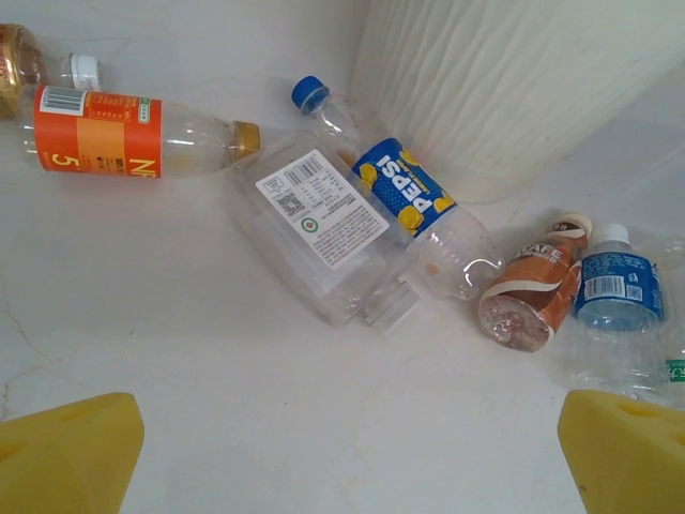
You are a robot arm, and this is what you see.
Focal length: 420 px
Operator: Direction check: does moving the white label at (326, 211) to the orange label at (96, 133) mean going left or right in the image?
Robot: left
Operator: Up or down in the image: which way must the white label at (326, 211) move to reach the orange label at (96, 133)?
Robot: up
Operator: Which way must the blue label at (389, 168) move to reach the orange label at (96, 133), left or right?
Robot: left
